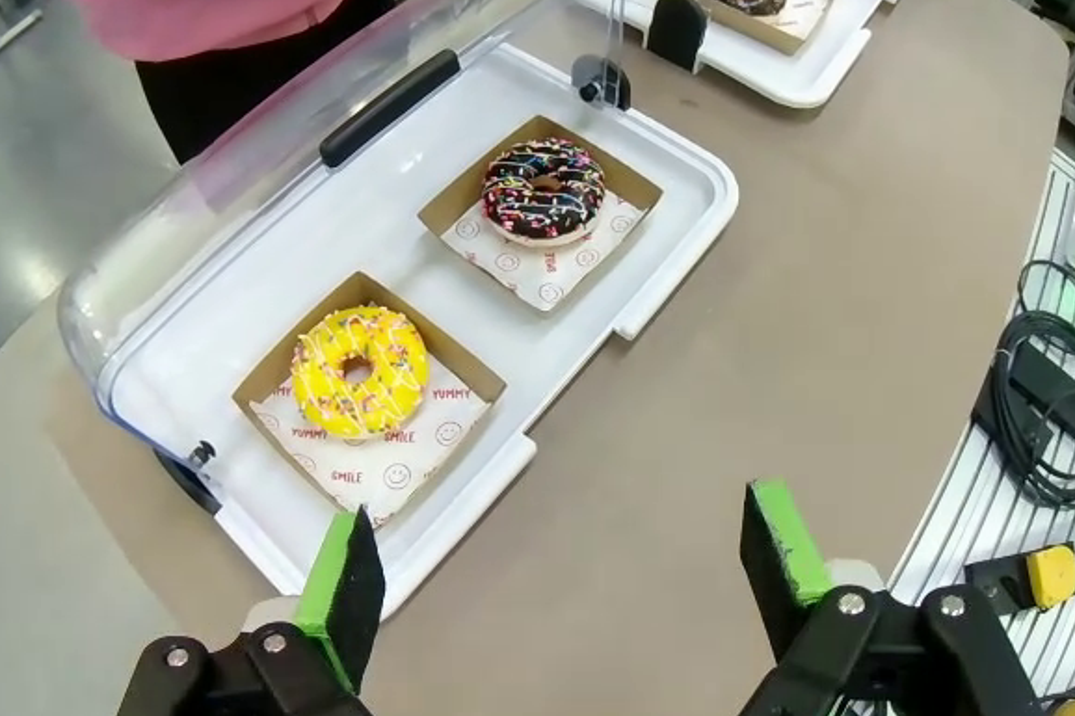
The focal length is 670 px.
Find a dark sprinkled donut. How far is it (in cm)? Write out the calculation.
Pixel: (544, 185)
Opposite edges: (488, 173), (597, 209)
Span in the image = sqrt((597 - 488)^2 + (209 - 173)^2) = 115 px
Actual span ≈ 8.9 cm
Depth = focal length * actual span / span in the image = 670 * 8.9 / 115 = 51.9 cm
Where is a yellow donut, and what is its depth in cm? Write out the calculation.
Pixel: (369, 408)
Opposite edges: (292, 372), (428, 372)
Span in the image = 428 - 292 = 136 px
Actual span ≈ 9.2 cm
Depth = focal length * actual span / span in the image = 670 * 9.2 / 136 = 45.3 cm
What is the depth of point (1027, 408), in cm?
59.3
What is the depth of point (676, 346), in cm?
48.3
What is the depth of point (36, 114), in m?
1.877
